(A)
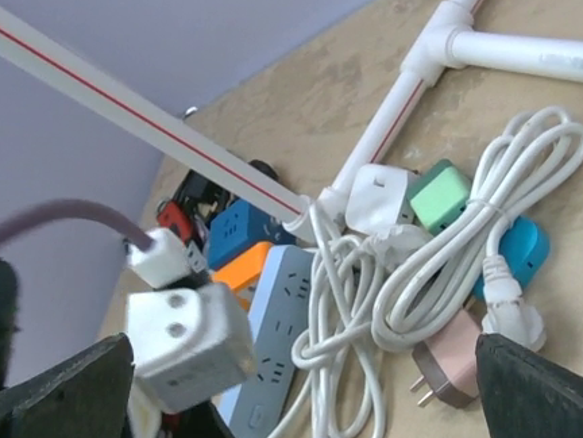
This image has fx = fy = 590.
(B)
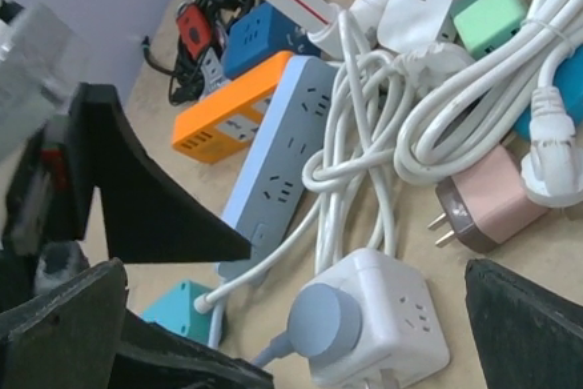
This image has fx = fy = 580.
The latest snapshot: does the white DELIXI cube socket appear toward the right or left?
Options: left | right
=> right
